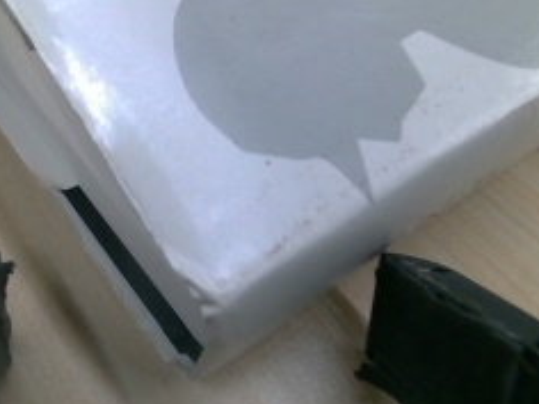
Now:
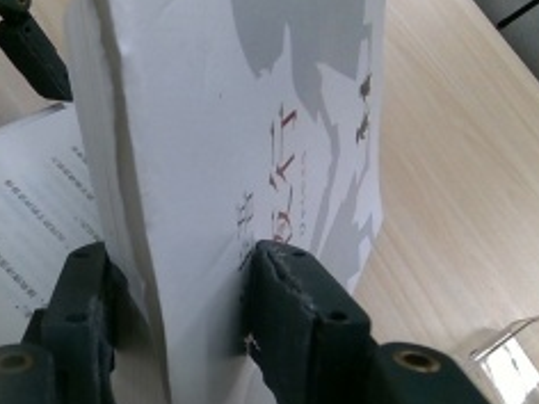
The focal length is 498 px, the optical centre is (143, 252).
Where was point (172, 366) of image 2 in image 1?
moved
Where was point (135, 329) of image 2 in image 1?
moved
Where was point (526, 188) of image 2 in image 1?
out of view
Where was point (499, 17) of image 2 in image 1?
out of view
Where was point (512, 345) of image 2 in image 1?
out of view
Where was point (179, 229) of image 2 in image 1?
moved
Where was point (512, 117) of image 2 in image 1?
out of view
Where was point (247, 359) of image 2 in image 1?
moved
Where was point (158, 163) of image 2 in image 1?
moved
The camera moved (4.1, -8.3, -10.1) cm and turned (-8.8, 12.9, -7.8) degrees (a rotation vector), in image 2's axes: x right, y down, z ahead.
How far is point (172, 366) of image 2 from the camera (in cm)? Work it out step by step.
In image 1: it moved, so can't triangulate
Estimated depth: about 9.0 cm
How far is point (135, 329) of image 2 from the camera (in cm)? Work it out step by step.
In image 1: it moved, so can't triangulate
Estimated depth: about 9.5 cm
